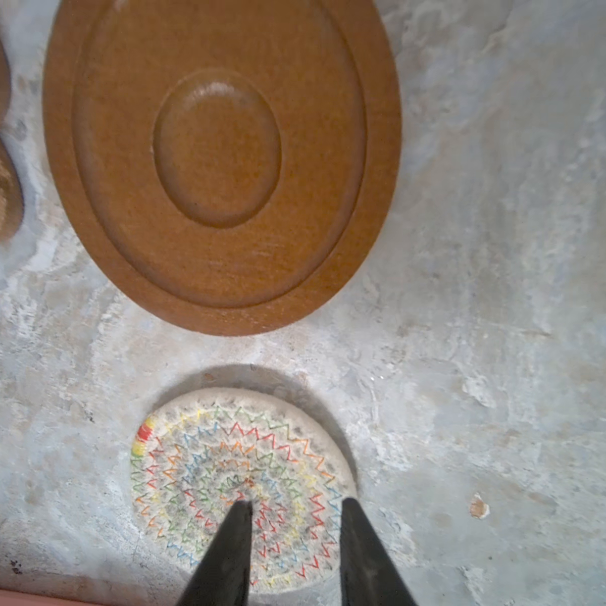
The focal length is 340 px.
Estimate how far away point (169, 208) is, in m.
0.113
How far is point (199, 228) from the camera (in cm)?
11.3
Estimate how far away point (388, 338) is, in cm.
12.5
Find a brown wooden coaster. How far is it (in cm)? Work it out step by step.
Location: (223, 110)
Endpoints: (51, 167), (397, 167)
Apparent size = 397 - 51 = 346 px
Physical size ~ 10.8 cm
Depth = focal length * physical size / apparent size = 340 * 10.8 / 346 = 10.6 cm
